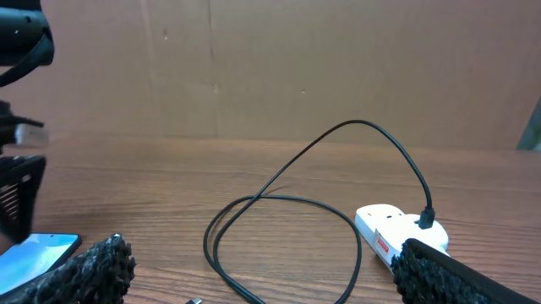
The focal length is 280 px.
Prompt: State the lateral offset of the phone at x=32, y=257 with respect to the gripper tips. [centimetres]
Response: About 27.2cm to the left, I think.

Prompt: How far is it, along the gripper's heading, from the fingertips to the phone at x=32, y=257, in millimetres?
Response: 160mm more.

